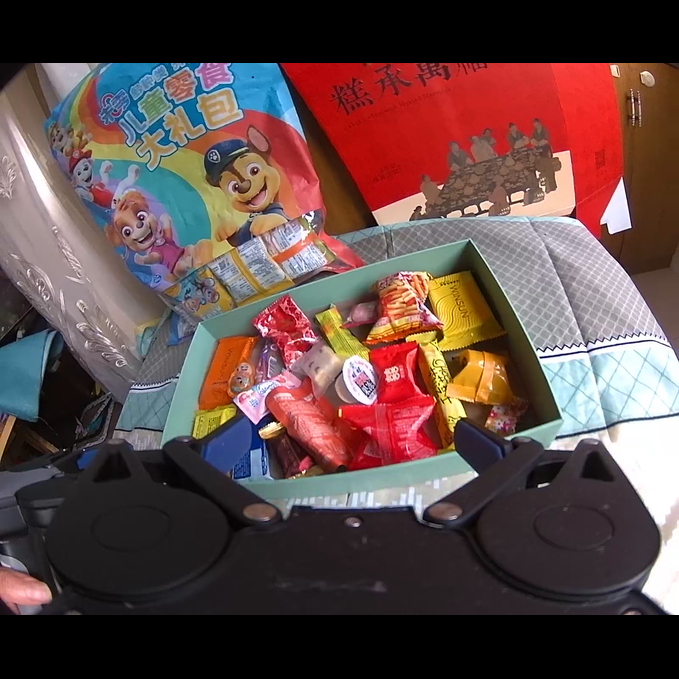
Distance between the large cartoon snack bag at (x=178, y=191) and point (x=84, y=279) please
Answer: Roughly 0.309 m
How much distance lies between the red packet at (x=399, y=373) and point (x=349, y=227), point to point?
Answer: Roughly 0.312 m
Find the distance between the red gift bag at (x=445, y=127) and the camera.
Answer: Roughly 0.349 m
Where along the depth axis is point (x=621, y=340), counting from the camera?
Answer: Roughly 0.238 m
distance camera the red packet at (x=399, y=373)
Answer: Roughly 0.294 m
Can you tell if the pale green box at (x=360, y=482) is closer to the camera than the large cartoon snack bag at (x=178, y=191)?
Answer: Yes
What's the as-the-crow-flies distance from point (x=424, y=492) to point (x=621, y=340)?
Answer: Roughly 0.254 m
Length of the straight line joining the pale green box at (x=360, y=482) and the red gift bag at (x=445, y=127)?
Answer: Roughly 0.443 m
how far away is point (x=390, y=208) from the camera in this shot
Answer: Roughly 0.456 m
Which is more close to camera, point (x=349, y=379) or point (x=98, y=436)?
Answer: Point (x=349, y=379)
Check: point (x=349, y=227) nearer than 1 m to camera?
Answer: Yes
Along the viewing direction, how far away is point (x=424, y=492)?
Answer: Roughly 0.241 m
